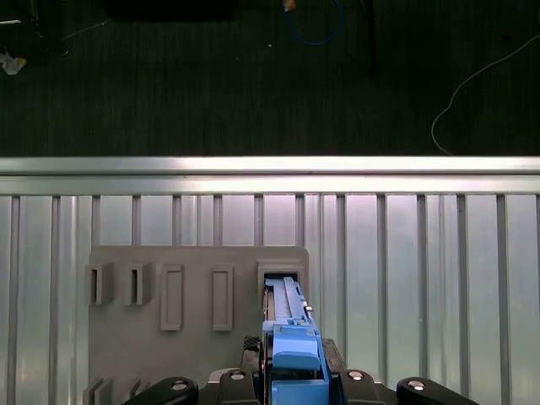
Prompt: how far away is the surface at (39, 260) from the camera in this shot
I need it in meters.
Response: 0.319 m

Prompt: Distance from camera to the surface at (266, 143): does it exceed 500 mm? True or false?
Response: True

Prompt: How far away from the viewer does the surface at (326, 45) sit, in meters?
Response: 1.138 m

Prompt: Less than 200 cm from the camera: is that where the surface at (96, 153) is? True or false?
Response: True

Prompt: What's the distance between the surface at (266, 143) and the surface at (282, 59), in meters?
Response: 0.296 m

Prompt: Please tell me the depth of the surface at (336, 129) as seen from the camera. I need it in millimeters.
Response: 1126 mm

